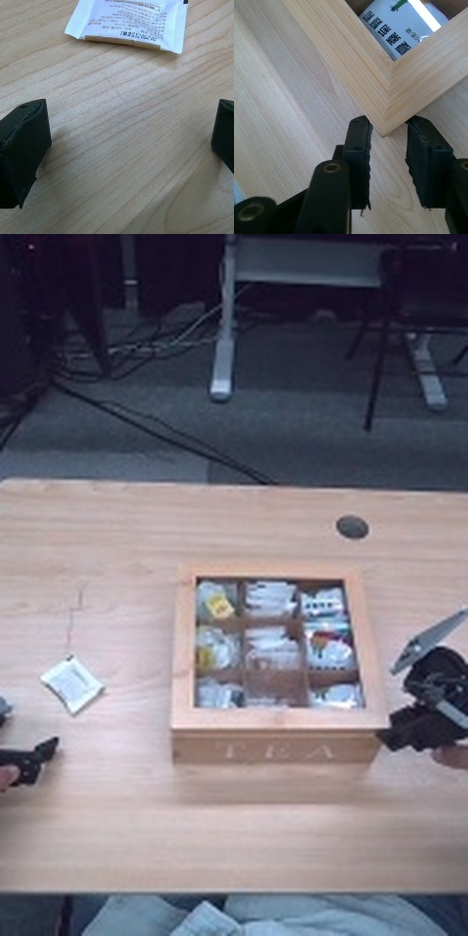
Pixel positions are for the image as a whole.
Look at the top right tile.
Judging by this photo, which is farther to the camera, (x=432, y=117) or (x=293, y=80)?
(x=293, y=80)

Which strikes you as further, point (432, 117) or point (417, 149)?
point (432, 117)

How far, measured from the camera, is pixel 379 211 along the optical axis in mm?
173

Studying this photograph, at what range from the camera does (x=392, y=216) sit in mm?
170

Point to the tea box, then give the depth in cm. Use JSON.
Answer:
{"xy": [386, 104], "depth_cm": 8.5}

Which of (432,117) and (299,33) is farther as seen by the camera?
(299,33)

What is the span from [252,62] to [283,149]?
8.8cm

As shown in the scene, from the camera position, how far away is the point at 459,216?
6.2cm

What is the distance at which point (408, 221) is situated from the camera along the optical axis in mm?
167

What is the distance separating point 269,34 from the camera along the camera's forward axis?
0.684 feet

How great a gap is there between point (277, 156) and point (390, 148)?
3.97 inches

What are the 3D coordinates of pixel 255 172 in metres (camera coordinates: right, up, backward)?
(-0.085, -0.050, -0.199)

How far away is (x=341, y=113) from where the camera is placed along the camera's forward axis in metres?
0.187

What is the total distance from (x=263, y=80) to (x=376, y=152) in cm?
12.4

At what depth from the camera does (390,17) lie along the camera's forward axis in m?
0.125

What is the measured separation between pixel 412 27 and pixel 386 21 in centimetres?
1.7

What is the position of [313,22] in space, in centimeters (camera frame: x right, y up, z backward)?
(-1.6, 4.1, -9.3)

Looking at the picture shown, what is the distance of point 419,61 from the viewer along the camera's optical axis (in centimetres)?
8.2
